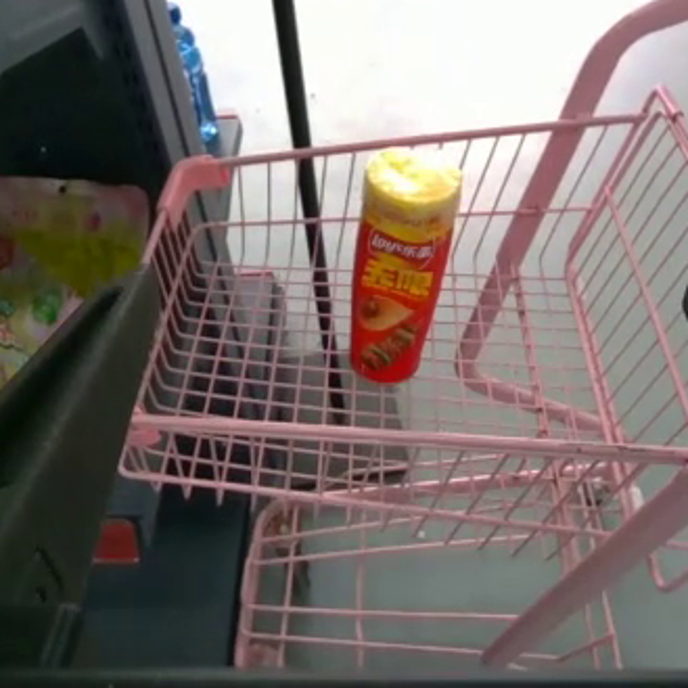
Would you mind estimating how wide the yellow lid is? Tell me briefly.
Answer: Probably around 2.5 in.
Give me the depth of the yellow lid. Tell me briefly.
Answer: About 18.2 in.
